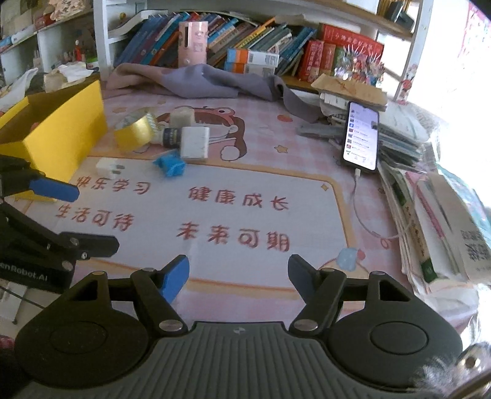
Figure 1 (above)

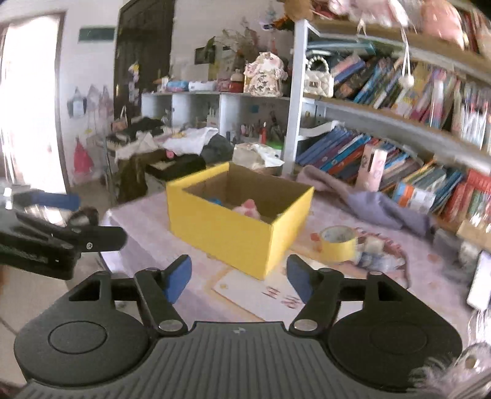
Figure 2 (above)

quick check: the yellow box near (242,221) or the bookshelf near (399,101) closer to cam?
The yellow box

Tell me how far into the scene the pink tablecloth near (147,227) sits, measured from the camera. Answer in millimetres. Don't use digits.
Five hundred eight millimetres

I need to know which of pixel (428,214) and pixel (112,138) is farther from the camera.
Pixel (112,138)

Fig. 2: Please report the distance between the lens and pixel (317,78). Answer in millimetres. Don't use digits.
Six hundred fifty-eight millimetres

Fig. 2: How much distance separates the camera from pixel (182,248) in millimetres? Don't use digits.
Four hundred fifty-two millimetres

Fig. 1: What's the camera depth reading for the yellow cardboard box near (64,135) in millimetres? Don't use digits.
Two hundred seventy-three millimetres

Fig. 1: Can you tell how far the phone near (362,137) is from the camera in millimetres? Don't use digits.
Three hundred eighty-four millimetres

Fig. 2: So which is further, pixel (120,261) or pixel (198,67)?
Pixel (198,67)

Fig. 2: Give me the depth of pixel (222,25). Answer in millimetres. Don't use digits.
One thousand fifty-six millimetres

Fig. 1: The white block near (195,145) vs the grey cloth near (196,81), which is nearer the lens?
The white block

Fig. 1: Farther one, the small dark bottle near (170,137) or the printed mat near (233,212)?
The small dark bottle

